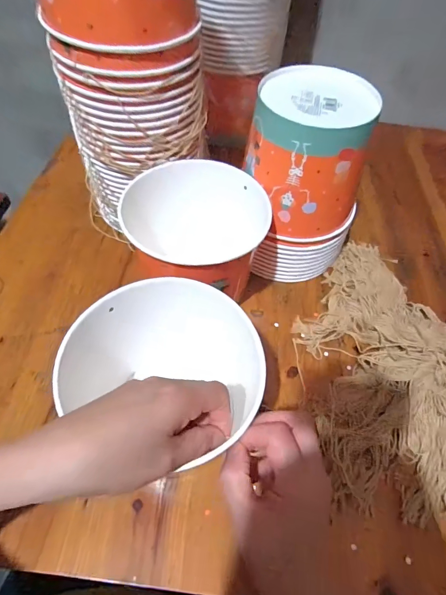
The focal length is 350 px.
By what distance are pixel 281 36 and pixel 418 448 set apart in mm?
630

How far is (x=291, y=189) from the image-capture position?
0.401 metres

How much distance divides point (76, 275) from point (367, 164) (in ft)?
1.838

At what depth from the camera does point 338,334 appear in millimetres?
457

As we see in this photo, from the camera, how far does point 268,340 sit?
452mm

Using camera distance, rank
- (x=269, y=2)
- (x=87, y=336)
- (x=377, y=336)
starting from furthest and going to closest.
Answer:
1. (x=269, y=2)
2. (x=377, y=336)
3. (x=87, y=336)

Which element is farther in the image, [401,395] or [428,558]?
[401,395]

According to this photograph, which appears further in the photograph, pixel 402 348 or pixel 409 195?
pixel 409 195

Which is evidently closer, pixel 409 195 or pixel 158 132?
pixel 158 132

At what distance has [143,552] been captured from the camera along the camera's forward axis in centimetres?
31.3

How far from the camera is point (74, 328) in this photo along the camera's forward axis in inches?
11.55

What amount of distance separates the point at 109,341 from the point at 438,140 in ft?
2.687

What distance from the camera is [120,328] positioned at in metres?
0.304

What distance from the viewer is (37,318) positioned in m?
0.460

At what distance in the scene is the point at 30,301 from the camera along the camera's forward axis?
0.474 meters

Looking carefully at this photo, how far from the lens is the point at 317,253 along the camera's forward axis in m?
0.482

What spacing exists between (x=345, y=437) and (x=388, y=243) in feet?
1.142

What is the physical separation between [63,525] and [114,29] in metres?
0.466

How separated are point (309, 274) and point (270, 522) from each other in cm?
32.0

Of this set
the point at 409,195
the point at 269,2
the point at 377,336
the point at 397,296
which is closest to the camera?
the point at 377,336

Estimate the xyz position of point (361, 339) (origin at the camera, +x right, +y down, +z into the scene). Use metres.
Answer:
(0.178, 0.054, 0.447)

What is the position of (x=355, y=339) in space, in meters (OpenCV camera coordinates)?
(0.171, 0.055, 0.449)

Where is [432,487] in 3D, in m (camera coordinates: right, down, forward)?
(0.213, 0.193, 0.344)
